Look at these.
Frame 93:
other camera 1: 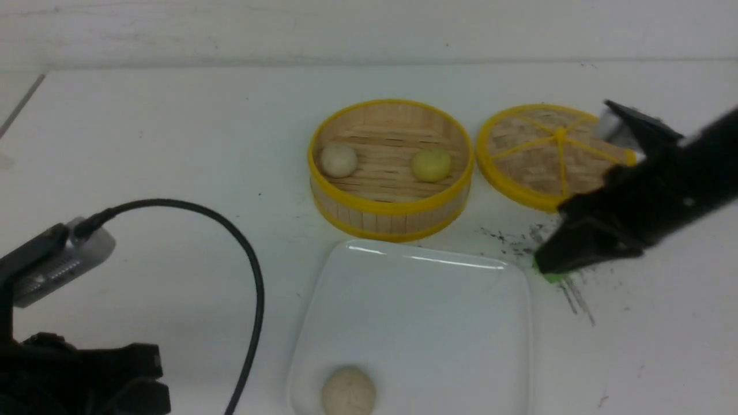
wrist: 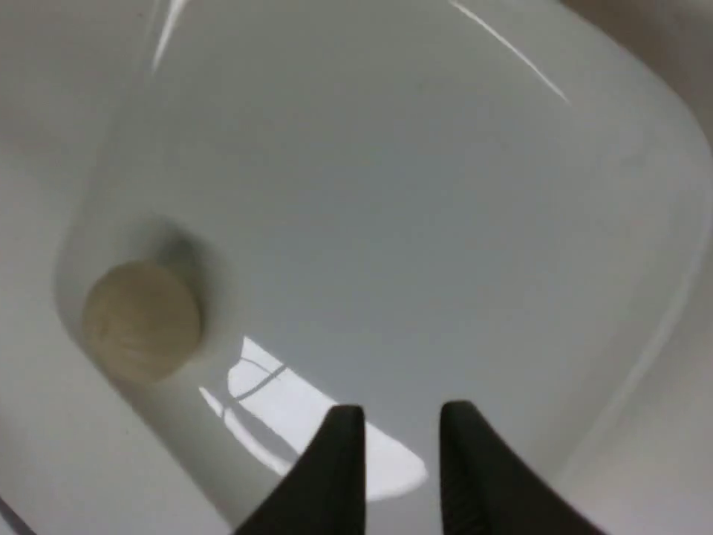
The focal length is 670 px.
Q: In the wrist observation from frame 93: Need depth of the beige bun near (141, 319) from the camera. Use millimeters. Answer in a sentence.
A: The beige bun near (141, 319) is at a depth of 328 millimetres.
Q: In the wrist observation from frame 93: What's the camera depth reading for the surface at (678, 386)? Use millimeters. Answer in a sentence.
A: The range from the camera to the surface at (678, 386) is 226 millimetres.
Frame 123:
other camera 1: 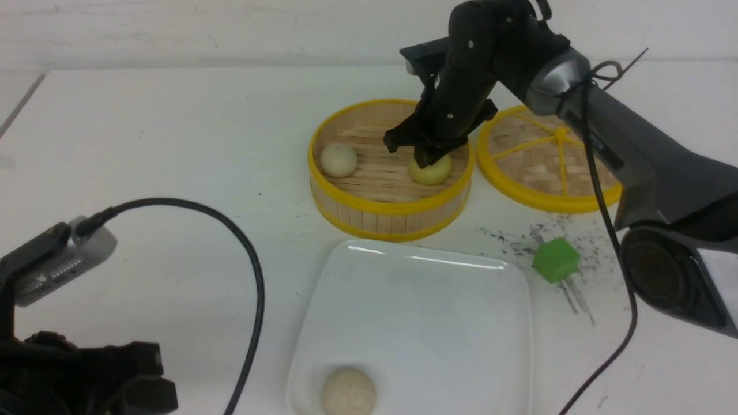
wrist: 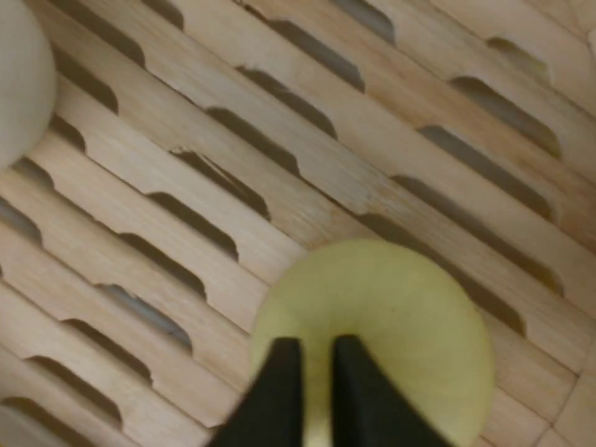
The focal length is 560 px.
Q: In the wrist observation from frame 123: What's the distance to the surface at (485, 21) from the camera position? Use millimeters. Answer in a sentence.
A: Relative to the camera, the surface at (485, 21) sits at a depth of 166 millimetres.
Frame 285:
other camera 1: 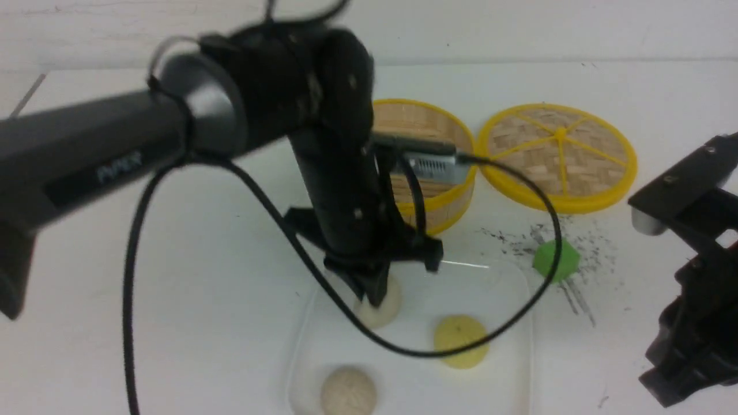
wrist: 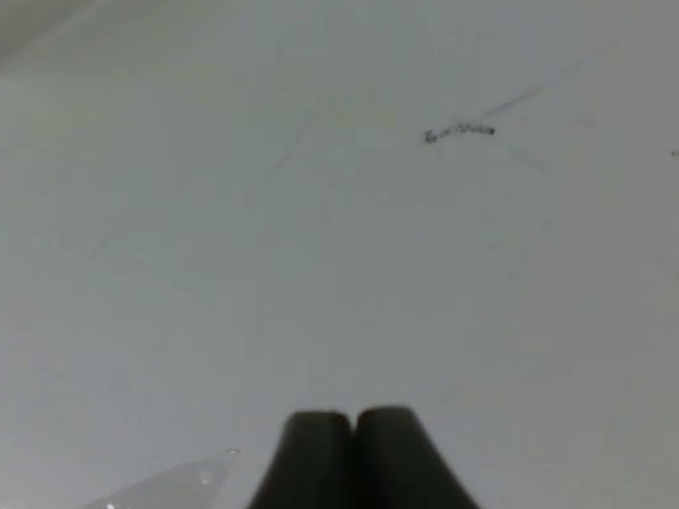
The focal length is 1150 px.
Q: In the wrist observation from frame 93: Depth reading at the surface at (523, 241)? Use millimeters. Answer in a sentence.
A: From the lens, the surface at (523, 241) is about 251 millimetres away.
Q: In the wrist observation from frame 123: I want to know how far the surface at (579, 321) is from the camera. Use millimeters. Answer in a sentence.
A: From the lens, the surface at (579, 321) is about 166 millimetres away.
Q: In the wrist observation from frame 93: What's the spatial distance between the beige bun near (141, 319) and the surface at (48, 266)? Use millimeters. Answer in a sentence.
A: As the crow flies, the beige bun near (141, 319) to the surface at (48, 266) is 96 millimetres.
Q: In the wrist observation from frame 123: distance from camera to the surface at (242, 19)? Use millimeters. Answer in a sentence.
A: The surface at (242, 19) is at a depth of 164 millimetres.
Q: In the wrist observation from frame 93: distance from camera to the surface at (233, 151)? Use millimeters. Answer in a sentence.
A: The distance from the camera to the surface at (233, 151) is 310 millimetres.
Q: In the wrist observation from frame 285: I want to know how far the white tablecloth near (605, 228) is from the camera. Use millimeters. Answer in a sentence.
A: From the look of it, the white tablecloth near (605, 228) is 251 millimetres from the camera.
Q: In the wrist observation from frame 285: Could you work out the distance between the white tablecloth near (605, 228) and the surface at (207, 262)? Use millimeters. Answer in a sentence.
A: The real-world distance between the white tablecloth near (605, 228) and the surface at (207, 262) is approximately 86 millimetres.
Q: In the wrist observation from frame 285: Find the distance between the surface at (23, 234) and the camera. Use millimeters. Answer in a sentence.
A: The camera is separated from the surface at (23, 234) by 252 millimetres.
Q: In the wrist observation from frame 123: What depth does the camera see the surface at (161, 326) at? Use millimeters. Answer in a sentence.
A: The distance between the lens and the surface at (161, 326) is 164 millimetres.
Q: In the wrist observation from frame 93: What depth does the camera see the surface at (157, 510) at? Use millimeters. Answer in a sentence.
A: Relative to the camera, the surface at (157, 510) sits at a depth of 370 millimetres.
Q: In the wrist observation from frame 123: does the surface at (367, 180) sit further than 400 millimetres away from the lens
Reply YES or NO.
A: NO
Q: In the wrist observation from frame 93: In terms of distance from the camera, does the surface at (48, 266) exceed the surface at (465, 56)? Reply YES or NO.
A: YES
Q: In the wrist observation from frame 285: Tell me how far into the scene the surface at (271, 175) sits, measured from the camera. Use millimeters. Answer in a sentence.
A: Measured from the camera, the surface at (271, 175) is 250 millimetres away.
